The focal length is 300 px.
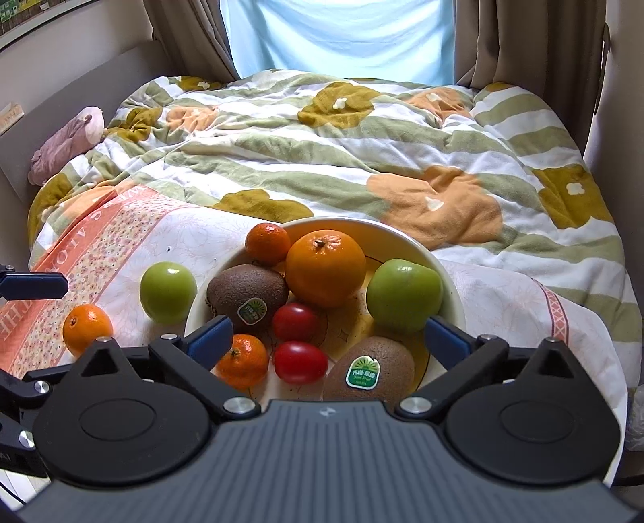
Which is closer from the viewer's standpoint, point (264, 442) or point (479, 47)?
point (264, 442)

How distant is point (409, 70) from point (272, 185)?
96.7cm

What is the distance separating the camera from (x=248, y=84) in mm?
1202

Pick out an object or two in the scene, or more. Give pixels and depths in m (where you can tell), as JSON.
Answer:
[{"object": "green apple", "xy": [403, 296], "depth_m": 0.190}, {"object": "loose mandarin", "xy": [88, 328], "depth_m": 0.209}, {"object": "cream bowl", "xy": [401, 236], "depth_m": 0.240}, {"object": "striped flowered quilt", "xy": [322, 161], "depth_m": 0.717}, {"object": "plush toy", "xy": [68, 141]}]

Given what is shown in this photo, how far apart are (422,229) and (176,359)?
19.93 inches

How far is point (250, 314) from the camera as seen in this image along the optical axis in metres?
0.21

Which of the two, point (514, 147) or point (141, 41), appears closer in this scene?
point (514, 147)

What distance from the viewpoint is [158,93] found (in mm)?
1115

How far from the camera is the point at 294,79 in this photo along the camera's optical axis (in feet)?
3.37

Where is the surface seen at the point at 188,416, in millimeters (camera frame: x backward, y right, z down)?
(-48, -27, 33)

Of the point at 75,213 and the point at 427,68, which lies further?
the point at 427,68

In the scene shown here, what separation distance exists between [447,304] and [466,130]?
2.048 ft

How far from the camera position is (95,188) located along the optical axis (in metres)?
0.81

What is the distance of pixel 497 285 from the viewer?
237 millimetres

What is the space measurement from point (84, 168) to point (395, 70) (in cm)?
138.2

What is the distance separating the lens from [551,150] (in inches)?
24.51

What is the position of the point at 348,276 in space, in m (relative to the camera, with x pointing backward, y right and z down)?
(-0.212, 0.016, 0.021)

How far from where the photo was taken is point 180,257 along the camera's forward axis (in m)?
0.31
